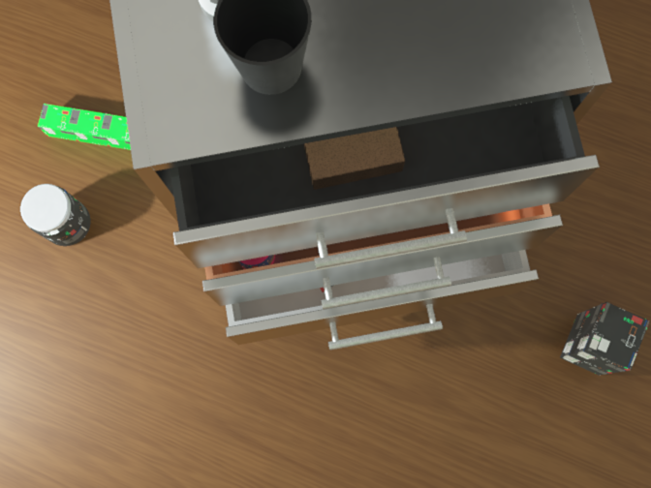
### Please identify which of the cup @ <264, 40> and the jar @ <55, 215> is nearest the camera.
the cup

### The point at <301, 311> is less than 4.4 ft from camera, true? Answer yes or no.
yes

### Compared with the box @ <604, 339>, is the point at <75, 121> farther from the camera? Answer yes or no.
yes

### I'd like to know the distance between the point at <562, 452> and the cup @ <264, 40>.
2.7 ft

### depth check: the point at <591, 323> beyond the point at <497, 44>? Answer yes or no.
yes

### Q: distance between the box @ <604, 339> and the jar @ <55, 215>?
2.7 ft

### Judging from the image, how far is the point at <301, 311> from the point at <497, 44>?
1.4 ft

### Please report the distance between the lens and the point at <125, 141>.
4.4 ft

